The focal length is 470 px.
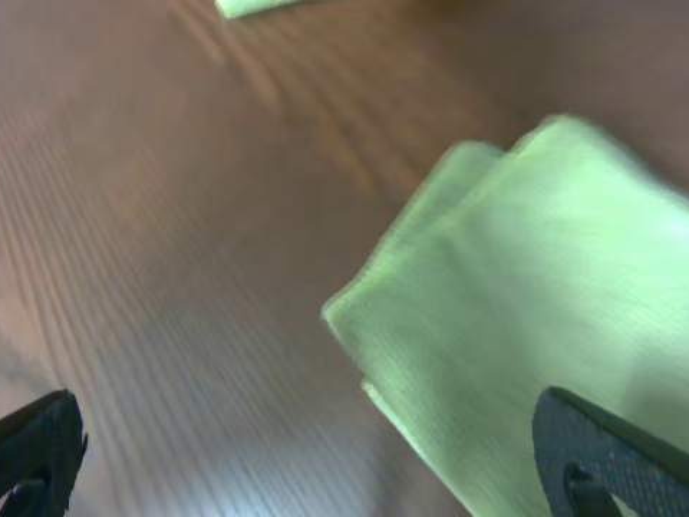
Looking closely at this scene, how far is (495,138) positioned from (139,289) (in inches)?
7.54

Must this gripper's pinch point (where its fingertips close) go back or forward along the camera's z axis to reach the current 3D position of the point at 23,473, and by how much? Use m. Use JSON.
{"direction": "back", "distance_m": 0.019}

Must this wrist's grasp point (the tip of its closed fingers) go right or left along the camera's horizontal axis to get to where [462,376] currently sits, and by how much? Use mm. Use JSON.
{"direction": "right", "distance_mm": 54}

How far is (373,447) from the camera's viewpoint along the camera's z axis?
0.182 m

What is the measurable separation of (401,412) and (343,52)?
0.192 meters

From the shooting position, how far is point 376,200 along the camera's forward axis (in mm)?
220

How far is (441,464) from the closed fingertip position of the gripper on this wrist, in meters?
0.096

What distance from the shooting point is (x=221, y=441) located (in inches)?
7.81

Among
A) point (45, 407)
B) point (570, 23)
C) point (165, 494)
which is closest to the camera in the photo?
point (45, 407)

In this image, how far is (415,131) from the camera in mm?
228

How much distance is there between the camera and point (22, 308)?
0.256 meters

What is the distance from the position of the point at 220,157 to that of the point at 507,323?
0.560 ft

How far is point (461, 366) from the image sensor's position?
0.596 feet

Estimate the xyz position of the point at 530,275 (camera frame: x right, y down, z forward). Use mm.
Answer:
(71, 6, 186)

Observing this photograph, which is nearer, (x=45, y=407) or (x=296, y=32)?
(x=45, y=407)

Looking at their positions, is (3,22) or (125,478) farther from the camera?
(3,22)

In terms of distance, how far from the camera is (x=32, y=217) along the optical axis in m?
0.282

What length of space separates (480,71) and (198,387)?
0.659 feet

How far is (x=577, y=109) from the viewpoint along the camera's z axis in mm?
210

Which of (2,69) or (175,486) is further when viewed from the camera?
(2,69)

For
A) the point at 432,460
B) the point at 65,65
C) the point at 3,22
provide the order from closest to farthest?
the point at 432,460
the point at 65,65
the point at 3,22

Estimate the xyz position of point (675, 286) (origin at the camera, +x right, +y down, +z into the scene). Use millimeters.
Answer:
(116, 10, 175)

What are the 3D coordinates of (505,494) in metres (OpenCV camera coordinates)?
(0.055, 0.082, 0.166)

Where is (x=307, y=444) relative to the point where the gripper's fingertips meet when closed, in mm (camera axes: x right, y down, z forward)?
(-6, 41, 95)

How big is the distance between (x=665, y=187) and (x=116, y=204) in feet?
0.880

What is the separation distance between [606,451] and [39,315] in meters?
0.278

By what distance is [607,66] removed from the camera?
8.42 inches
